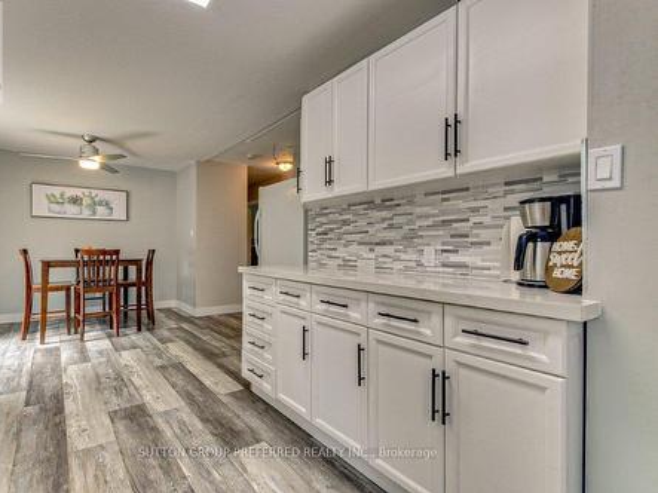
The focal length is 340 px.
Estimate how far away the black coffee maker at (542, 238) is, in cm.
131.1
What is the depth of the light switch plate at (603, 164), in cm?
104.9
